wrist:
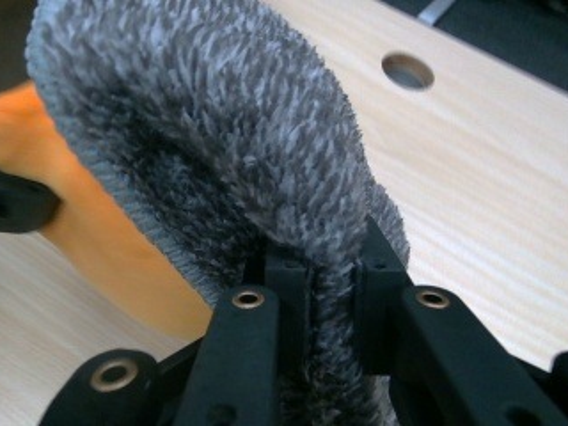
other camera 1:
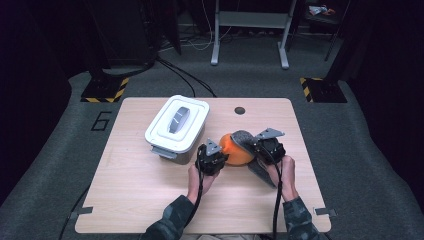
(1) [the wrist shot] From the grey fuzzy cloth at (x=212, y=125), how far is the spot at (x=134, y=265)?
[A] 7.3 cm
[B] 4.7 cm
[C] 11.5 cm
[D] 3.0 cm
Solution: [A]
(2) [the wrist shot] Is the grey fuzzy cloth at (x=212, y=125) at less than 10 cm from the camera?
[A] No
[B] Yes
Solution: [B]
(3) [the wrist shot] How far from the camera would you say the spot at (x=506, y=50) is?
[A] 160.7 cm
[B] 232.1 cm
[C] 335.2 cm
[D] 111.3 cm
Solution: [A]
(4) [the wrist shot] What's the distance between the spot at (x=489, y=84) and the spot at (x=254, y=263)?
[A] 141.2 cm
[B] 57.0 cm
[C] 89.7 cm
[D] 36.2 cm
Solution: [D]
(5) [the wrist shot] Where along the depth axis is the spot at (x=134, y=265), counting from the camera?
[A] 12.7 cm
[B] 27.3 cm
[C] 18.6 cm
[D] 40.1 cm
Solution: [A]
